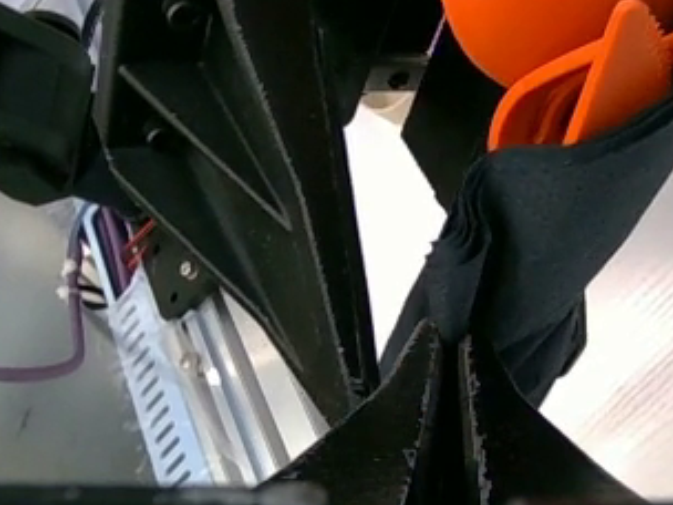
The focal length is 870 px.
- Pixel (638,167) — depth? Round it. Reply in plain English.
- Seen from the camera, pixel (638,167) lies at a depth of 12 centimetres.
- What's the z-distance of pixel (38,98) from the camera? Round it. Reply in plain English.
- Relative to the camera, pixel (38,98) sits at a depth of 47 centimetres.
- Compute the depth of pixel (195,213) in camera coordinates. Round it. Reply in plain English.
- Looking through the camera, pixel (195,213) is about 18 centimetres away.
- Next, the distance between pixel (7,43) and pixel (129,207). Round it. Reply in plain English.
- The straight-line distance between pixel (7,43) and pixel (129,207) is 12 centimetres.
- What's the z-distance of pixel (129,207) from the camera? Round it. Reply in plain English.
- Pixel (129,207) is at a depth of 55 centimetres.
